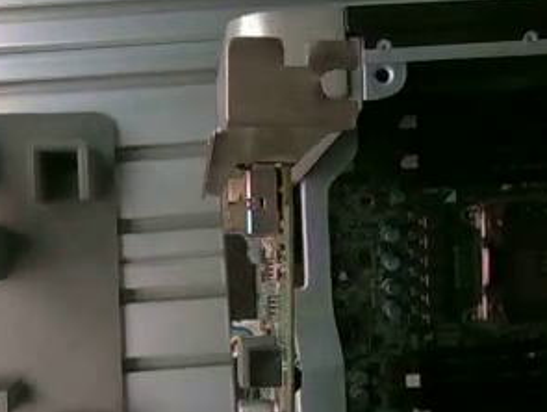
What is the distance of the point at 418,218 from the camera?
1.339 ft

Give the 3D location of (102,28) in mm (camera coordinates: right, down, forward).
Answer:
(-96, -98, 416)

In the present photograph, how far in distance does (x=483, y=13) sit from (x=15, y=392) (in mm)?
302

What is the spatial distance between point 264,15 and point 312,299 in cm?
9.9

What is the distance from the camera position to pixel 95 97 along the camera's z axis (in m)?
0.414

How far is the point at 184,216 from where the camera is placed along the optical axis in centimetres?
41.5

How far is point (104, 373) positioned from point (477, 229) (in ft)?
0.731

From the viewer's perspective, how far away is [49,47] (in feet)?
1.354

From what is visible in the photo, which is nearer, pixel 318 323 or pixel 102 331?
pixel 318 323

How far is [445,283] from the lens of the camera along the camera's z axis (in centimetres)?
40.8

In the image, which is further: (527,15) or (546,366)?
(546,366)

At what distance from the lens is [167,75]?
418mm

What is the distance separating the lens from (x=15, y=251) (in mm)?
401

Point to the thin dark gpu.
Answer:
(262, 314)

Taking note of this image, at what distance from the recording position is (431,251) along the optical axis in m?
0.406

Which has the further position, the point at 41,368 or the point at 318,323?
the point at 41,368

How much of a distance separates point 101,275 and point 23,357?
65mm

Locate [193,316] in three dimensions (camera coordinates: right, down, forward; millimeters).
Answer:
(-46, 63, 413)

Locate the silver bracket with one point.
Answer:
[280, 91]
